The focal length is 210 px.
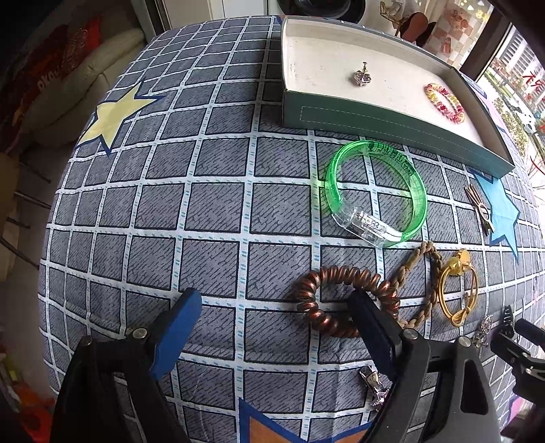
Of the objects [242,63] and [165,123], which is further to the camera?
[242,63]

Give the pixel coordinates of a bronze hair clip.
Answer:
[479,208]

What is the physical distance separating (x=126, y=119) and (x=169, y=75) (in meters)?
0.079

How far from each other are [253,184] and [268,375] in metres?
0.121

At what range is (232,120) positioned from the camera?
0.497 ft

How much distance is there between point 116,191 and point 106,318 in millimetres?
103

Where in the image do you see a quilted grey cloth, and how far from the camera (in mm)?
(211,204), 133 mm

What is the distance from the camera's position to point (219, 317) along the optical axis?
4.48 inches

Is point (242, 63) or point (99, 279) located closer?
point (99, 279)

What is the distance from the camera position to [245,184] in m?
0.136

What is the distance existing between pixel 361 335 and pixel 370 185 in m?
0.100

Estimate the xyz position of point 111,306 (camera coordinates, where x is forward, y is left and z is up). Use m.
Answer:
(0.113, 0.120, -0.054)

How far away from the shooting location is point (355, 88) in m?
0.162

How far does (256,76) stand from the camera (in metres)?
0.169

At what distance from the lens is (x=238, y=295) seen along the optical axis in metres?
0.117

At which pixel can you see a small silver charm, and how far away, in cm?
(362, 75), 16.1 cm

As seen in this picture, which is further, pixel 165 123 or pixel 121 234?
pixel 165 123

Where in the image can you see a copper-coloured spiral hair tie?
(336, 300)

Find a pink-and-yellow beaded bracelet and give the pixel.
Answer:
(445, 102)

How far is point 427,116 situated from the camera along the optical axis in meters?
0.157

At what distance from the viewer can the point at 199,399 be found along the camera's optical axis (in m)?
0.098

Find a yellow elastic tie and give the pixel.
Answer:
[457, 290]

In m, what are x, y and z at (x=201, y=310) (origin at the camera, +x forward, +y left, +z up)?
(0.110, 0.042, -0.044)
